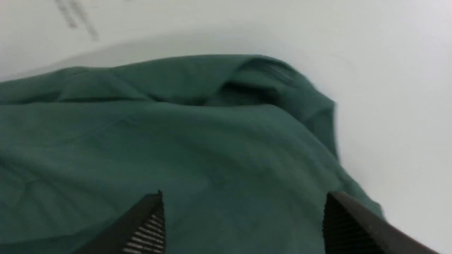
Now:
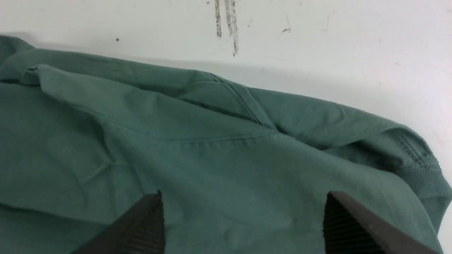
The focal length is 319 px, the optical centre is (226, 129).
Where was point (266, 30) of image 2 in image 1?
[114, 5]
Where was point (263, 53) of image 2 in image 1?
[121, 29]
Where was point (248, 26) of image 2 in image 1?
[96, 6]
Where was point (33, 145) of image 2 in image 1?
out of view
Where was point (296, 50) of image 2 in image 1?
[149, 16]
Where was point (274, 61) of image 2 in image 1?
[134, 34]
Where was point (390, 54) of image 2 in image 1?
out of view
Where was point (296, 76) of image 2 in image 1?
[159, 42]
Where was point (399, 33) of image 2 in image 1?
out of view
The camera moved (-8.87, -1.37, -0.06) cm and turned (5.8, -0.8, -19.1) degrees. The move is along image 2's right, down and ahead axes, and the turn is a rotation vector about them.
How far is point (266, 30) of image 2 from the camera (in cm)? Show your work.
Same point in image 1: (114, 5)
Lens distortion: small
With the camera's turn undone = (114, 5) rotated by (-5.8, 0.8, 19.1) degrees = (163, 13)
Shift in x = 163 − 266 = -103 px
Pixels from centre = 163 − 226 = -63 px
Depth = (focal length × move right − pixels from centre × move ahead) ÷ shift = (319 × (-8.87) − (-63) × (-0.06)) ÷ (-103) = (-2829.53 − 3.78) ÷ (-103) = -2833.31 ÷ (-103) = 27.5 cm
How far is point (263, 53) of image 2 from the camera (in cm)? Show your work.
Same point in image 1: (121, 29)
Lens distortion: small
With the camera's turn undone = (121, 29) rotated by (-5.8, 0.8, 19.1) degrees = (161, 36)
Shift in x = 161 − 263 = -102 px
Pixels from centre = 161 − 226 = -65 px
Depth = (focal length × move right − pixels from centre × move ahead) ÷ shift = (319 × (-8.87) − (-65) × (-0.06)) ÷ (-102) = (-2829.53 − 3.9) ÷ (-102) = -2833.43 ÷ (-102) = 27.8 cm
